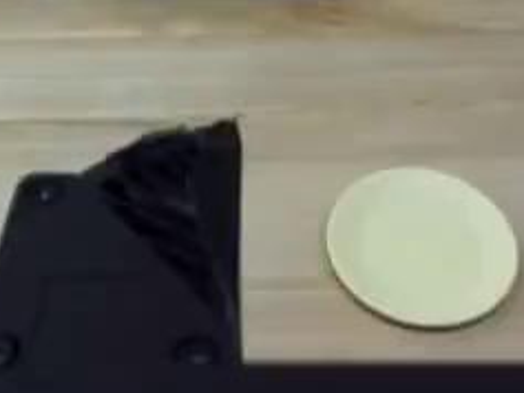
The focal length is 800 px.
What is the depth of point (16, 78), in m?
0.620
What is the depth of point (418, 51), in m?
0.633
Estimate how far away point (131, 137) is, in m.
0.571
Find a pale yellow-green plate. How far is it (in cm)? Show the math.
Position in the image: (425, 243)
Edge pixels: (333, 204), (509, 292)
Size in pixels = sqrt((509 - 333)**2 + (292 - 204)**2) = 197 px
Real size ~ 11.7 cm
Depth = focal length * real size / size in pixels = 800 * 11.7 / 197 = 47.5 cm
